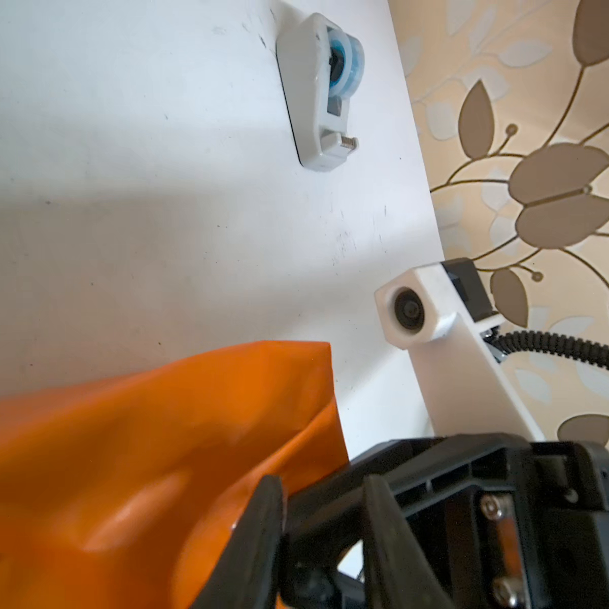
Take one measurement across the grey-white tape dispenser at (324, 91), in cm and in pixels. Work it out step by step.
True size ≈ 7.2 cm
Edges: (284, 99), (360, 85)
Size in pixels = √((360 − 284)² + (99 − 85)²) = 77 px
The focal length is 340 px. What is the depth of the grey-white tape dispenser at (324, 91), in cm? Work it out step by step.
Distance from the camera = focal length × true size ÷ size in pixels = 340 × 7.2 ÷ 77 = 31.8 cm
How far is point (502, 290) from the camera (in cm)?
62.9
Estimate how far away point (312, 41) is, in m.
0.299
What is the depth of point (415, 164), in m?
0.544
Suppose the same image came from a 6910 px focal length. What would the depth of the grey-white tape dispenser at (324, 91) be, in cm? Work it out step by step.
Distance from the camera = focal length × true size ÷ size in pixels = 6910 × 7.2 ÷ 77 = 646.1 cm
